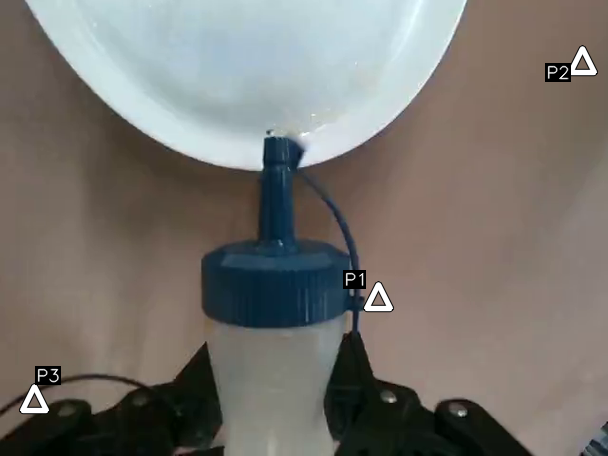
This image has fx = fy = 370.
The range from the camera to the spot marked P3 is 222 millimetres.
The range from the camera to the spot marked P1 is 283 millimetres.
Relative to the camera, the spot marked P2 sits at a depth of 240 millimetres.
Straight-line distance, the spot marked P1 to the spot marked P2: 211 millimetres.
